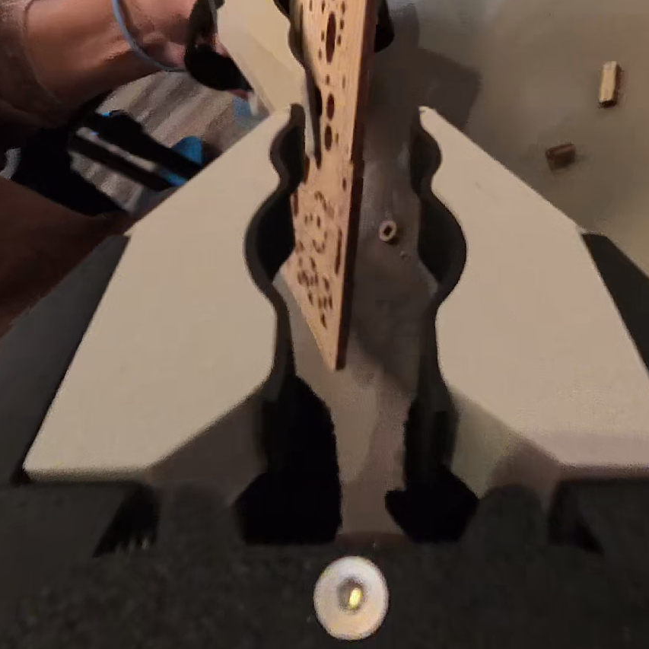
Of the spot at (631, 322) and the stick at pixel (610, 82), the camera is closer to the spot at (631, 322).
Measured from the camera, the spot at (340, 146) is 17.9 cm away.
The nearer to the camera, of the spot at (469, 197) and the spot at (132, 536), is the spot at (132, 536).
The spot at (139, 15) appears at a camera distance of 32.8 cm.
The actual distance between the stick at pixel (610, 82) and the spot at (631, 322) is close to 13.8 cm.
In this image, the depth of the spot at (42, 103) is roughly 41.8 cm.
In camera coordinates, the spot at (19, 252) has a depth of 36.9 cm.
